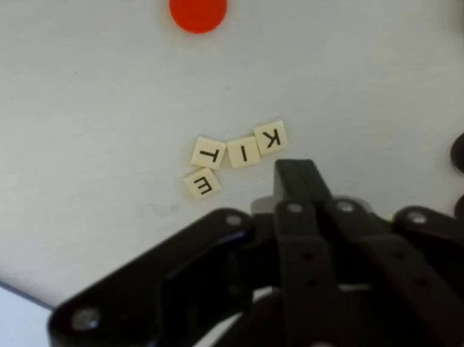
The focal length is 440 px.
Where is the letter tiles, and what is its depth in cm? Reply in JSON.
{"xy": [243, 151], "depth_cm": 28.3}
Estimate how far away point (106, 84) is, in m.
0.262
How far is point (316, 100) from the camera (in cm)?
27.2
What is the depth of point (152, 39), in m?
0.253
